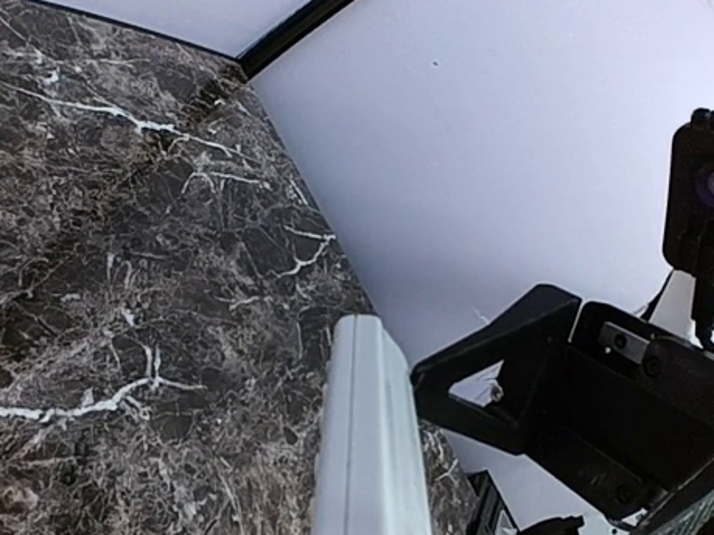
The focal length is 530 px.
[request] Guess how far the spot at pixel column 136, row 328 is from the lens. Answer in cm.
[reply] 34.7 cm
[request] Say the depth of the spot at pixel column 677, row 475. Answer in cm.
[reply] 15.1 cm
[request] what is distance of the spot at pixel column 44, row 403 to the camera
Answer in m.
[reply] 0.259 m
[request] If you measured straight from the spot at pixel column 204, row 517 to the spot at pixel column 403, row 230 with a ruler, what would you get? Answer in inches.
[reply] 20.3 in
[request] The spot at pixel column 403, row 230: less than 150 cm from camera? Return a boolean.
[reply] True
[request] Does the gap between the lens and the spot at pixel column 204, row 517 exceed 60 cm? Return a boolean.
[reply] False
